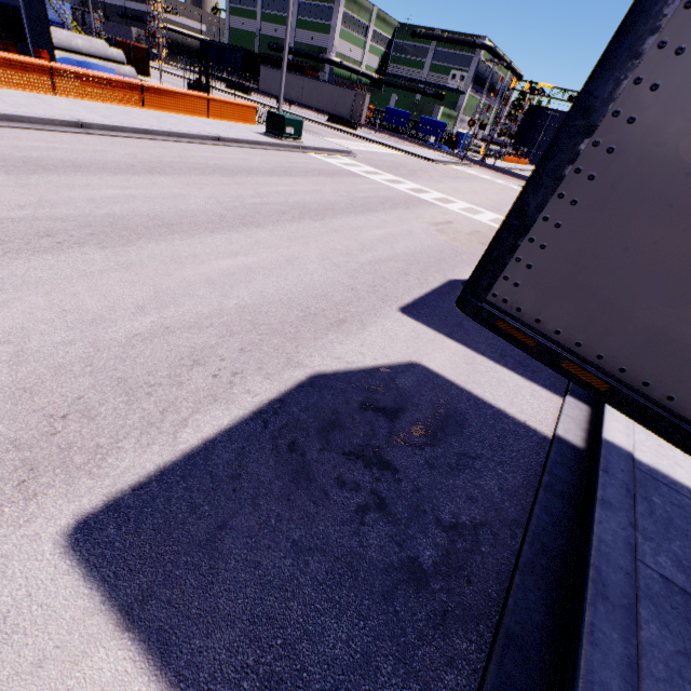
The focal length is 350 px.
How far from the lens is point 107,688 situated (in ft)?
5.87

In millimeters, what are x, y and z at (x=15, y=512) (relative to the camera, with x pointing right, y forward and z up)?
(-2211, 2316, -1118)

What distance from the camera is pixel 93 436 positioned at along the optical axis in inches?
113

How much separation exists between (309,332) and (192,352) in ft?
5.08

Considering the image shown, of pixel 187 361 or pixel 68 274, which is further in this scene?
pixel 68 274

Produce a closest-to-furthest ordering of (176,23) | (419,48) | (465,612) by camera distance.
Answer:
(465,612), (419,48), (176,23)

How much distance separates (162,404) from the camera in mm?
3289

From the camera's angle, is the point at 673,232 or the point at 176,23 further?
the point at 176,23

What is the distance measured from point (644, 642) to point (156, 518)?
3449 mm

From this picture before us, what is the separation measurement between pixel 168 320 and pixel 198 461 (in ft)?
7.08

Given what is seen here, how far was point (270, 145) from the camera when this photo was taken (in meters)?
16.6

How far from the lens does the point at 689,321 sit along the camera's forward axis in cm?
162

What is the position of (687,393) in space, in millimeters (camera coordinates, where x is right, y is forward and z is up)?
(1695, 1714, -238)

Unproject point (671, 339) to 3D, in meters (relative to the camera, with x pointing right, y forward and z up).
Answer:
(1.58, 1.68, 0.03)

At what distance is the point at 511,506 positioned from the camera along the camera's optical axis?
10.7ft

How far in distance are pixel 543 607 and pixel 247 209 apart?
881 centimetres

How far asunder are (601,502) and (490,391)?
5.80ft

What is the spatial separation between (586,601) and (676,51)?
10.4 feet

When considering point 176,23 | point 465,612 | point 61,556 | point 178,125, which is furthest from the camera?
point 176,23

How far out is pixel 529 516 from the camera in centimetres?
319

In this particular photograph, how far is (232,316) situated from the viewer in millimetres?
4703

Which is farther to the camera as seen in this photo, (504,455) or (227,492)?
(504,455)

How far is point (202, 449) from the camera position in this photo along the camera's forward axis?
300cm
